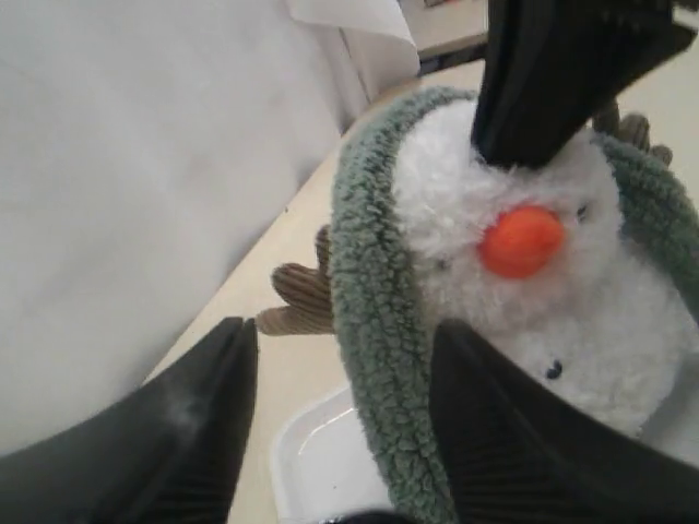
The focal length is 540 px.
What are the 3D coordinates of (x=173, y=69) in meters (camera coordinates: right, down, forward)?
(-0.173, -0.168, 0.538)

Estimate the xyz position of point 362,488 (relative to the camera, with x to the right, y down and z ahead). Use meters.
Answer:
(0.008, 0.135, 0.291)

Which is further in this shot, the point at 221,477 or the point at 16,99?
the point at 16,99

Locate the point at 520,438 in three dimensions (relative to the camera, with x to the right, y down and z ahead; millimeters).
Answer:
(22, 26, 70)

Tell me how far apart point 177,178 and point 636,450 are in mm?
519

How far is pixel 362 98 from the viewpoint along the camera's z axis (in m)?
0.888

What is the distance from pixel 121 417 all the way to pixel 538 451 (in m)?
0.055

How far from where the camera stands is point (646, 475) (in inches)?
2.33

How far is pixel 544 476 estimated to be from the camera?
6.0cm

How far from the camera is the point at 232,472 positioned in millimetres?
103

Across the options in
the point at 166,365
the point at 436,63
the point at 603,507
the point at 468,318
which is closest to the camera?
the point at 603,507

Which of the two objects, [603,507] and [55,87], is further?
[55,87]

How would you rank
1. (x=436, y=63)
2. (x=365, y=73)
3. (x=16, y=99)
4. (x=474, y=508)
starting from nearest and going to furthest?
(x=474, y=508) → (x=16, y=99) → (x=365, y=73) → (x=436, y=63)

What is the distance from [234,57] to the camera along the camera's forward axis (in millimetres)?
623

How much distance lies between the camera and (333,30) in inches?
32.59

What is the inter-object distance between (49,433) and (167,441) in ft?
1.346

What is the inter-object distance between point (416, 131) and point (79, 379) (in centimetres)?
35.9

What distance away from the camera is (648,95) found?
0.519m

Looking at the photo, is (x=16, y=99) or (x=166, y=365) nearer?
(x=16, y=99)

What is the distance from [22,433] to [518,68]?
0.407 m

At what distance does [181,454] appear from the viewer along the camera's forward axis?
73 millimetres

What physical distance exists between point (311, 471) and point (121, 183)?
0.304m

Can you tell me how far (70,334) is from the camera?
42.6 centimetres
